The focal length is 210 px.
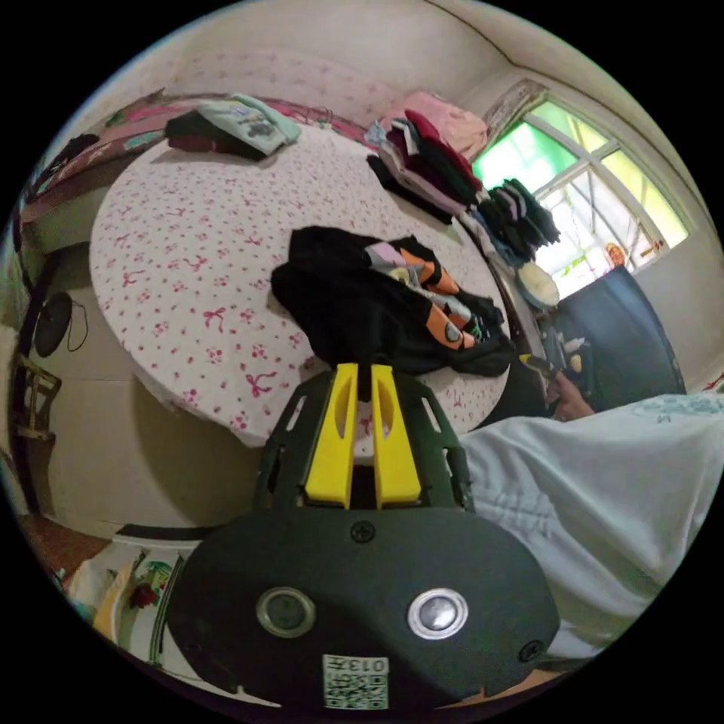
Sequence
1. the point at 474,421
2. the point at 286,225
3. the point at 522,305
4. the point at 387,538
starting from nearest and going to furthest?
the point at 387,538
the point at 286,225
the point at 474,421
the point at 522,305

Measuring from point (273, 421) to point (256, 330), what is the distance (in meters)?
0.116

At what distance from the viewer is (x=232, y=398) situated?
21.0cm

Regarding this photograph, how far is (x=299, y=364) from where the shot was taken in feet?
0.871

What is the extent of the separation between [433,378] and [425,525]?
14.21 inches

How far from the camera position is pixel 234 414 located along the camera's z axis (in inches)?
8.10

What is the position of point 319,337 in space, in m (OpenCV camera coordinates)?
(-0.060, -0.040, 0.269)

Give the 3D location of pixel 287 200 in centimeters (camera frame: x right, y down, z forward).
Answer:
(-16.8, -36.1, 35.5)

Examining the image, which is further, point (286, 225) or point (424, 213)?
point (424, 213)

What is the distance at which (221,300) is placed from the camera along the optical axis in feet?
0.763

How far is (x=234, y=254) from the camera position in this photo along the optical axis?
10.20 inches

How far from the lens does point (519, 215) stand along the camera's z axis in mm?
754

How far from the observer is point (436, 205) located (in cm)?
72.5

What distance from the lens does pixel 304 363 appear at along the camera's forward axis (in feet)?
0.886

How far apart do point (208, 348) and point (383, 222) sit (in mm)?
543

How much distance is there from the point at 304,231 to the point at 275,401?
0.959 ft

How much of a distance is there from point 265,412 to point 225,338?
4.06 inches

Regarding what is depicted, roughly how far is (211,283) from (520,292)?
1.548 meters

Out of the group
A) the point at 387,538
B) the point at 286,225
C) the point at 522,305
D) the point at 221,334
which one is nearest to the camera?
the point at 387,538

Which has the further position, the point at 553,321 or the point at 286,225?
the point at 553,321

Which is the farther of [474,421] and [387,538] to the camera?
[474,421]

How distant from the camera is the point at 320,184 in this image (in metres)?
0.435

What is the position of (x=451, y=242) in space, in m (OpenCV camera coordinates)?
(0.356, -0.525, 0.756)
